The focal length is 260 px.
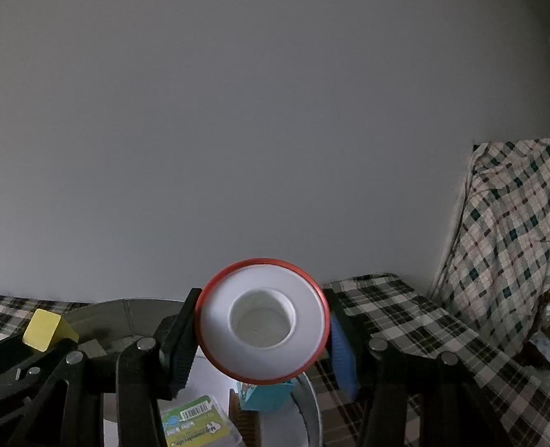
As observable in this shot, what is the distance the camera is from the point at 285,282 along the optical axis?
10.5 cm

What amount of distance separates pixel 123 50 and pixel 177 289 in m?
0.358

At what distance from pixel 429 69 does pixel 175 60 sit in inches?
18.42

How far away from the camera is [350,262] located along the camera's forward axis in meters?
0.433

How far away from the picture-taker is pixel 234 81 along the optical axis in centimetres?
29.9

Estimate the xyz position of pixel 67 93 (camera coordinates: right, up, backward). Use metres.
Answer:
(-0.285, 0.185, -0.231)

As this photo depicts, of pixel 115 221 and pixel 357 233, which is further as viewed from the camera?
pixel 357 233

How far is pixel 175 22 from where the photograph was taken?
248 mm

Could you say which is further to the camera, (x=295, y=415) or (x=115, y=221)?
(x=115, y=221)

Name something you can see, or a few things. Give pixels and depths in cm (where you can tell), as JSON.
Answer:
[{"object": "red-rimmed white tape roll", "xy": [262, 339], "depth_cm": 9.5}, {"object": "basin", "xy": [311, 411]}]

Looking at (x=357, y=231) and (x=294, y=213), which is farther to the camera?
(x=357, y=231)

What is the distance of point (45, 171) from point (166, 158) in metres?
0.194

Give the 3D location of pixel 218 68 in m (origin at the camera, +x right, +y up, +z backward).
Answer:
(-0.072, 0.205, -0.288)

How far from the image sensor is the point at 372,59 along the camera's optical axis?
1.118ft

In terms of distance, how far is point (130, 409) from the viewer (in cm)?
4.3

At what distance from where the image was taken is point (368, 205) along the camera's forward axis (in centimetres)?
41.2

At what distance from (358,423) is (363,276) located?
12.10 inches

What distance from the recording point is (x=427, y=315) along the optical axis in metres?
0.333
